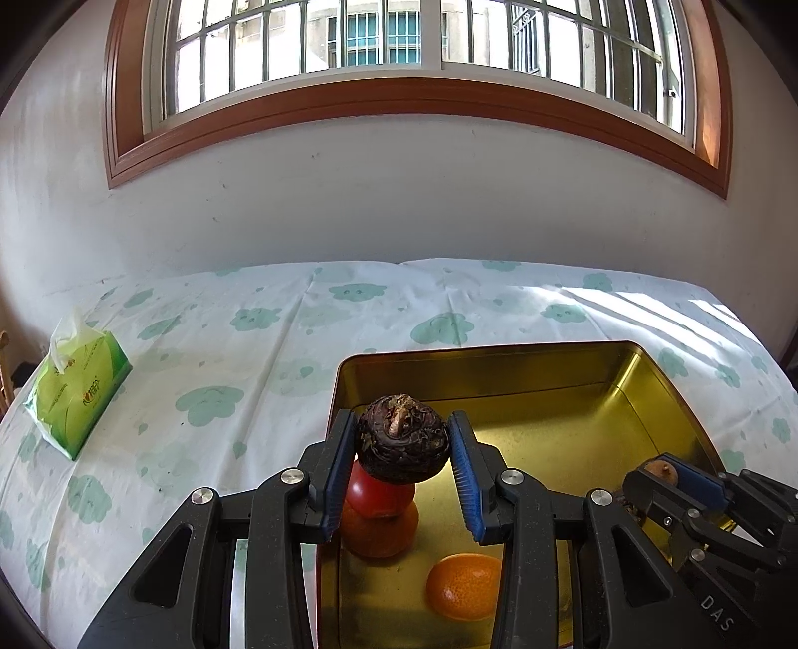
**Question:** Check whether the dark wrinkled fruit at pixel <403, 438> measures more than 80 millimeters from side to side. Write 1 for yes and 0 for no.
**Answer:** 0

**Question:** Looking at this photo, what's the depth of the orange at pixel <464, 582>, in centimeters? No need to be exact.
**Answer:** Around 10 centimeters.

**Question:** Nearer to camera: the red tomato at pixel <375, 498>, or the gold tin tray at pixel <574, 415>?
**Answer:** The red tomato.

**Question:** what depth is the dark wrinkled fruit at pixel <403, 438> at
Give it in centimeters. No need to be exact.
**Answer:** Around 10 centimeters.

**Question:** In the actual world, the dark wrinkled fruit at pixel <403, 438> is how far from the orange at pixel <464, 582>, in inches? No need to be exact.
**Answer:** Around 3 inches.

